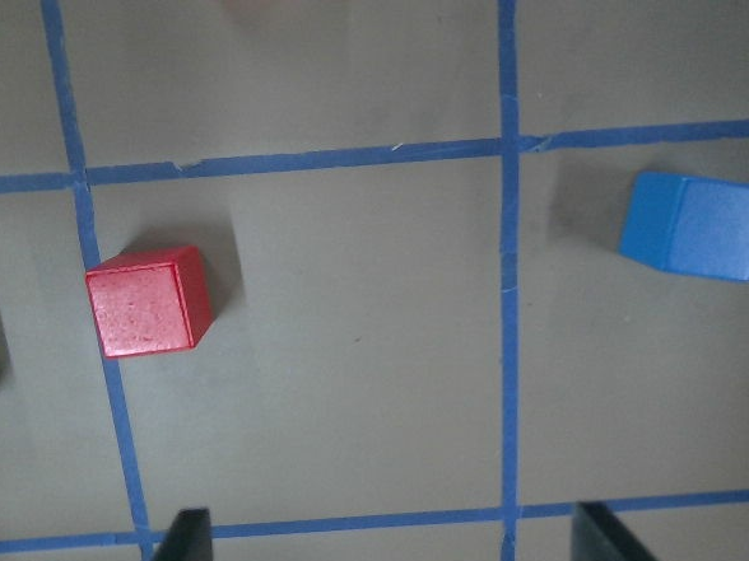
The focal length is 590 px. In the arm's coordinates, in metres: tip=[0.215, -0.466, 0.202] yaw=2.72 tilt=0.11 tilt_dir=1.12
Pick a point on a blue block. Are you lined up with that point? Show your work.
Blue block: at (688, 221)
Going straight down, the gripper lands at: (365, 332)
Offset right in the image ≈ 0.162 m
Offset up in the image ≈ 0.069 m
Image right, in the arm's axes = (cos(yaw), sin(yaw)) = (cos(2.72), sin(2.72)) = (-0.912, 0.409)
Image up, in the arm's axes = (-sin(yaw), cos(yaw)) = (-0.409, -0.912)
Move = offset right × image right + offset up × image up = 0.162 × (-0.912, 0.409) + 0.069 × (-0.409, -0.912) = (-0.176, 0.003) m
New position = tip + move = (0.215, -0.466) + (-0.176, 0.003) = (0.039, -0.463) m
Distance to move = √((-0.176)² + 0.003²) = 0.176 m
Lined up (within 0.02 m)? 0.176 ≥ 0.02, so no
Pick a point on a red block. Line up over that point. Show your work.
Red block: at (147, 295)
Going straight down, the gripper lands at: (365, 332)
Offset right in the image ≈ -0.113 m
Offset up in the image ≈ 0.035 m
Image right, in the arm's axes = (cos(yaw), sin(yaw)) = (cos(2.72), sin(2.72)) = (-0.912, 0.409)
Image up, in the arm's axes = (-sin(yaw), cos(yaw)) = (-0.409, -0.912)
Move = offset right × image right + offset up × image up = -0.113 × (-0.912, 0.409) + 0.035 × (-0.409, -0.912) = (0.089, -0.078) m
New position = tip + move = (0.215, -0.466) + (0.089, -0.078) = (0.304, -0.544) m
Distance to move = √(0.089² + (-0.078)²) = 0.118 m
Lined up before the move (within 0.02 m)? 0.118 ≥ 0.02, so no
